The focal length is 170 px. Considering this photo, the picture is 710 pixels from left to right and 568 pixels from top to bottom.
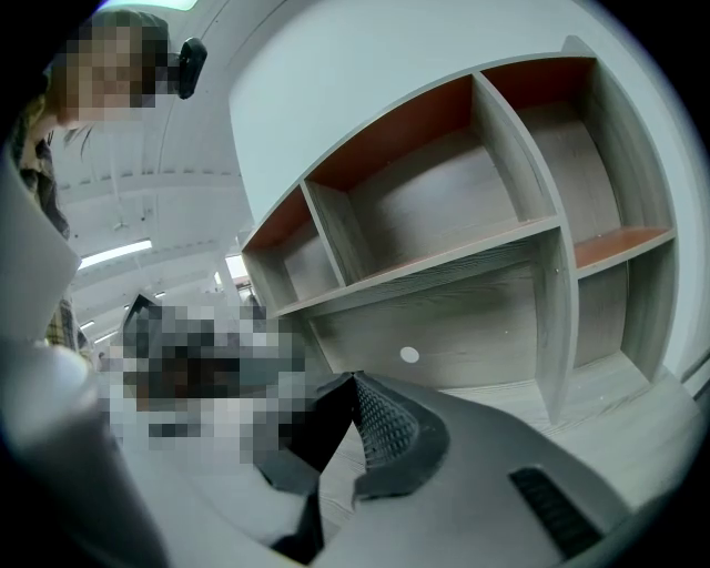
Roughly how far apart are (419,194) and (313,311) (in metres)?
0.433

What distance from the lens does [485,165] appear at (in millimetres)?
211

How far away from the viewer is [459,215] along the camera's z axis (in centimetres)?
26.3

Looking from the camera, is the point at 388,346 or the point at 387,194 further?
the point at 388,346

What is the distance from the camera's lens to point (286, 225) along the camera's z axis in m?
0.424

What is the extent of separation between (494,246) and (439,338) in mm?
255

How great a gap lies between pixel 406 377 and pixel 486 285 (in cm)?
31.6

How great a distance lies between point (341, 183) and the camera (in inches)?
12.62

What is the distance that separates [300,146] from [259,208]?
274mm

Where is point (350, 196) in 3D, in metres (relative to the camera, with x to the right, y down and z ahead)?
(-0.010, -0.209, 0.360)

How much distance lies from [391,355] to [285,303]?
35.0 cm

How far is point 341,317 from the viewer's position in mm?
478

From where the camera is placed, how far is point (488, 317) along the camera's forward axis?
0.913 feet

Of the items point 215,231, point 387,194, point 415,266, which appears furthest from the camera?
point 215,231

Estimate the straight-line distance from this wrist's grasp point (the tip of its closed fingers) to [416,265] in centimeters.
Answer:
15.7

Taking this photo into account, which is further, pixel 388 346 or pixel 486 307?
pixel 388 346

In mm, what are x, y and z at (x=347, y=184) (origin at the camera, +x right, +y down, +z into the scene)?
(-15, -224, 333)

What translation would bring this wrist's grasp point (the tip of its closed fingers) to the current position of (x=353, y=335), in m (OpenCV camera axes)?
(0.004, 0.089, 0.368)

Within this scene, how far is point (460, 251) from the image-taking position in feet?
0.572

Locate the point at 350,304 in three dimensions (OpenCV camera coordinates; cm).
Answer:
(-1.2, 4.7, 44.1)

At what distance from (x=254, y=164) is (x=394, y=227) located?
59.7 centimetres

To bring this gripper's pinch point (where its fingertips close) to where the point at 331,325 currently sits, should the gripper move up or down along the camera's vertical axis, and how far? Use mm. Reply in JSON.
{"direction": "down", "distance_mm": 68}

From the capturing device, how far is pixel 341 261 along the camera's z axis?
27.5cm

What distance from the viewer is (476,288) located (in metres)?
0.280

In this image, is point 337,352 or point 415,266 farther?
point 337,352

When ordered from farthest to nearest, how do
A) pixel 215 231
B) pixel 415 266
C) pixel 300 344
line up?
pixel 215 231 > pixel 300 344 > pixel 415 266

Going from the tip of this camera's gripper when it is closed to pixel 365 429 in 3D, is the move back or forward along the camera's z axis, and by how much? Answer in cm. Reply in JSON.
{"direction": "back", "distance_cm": 2.1}
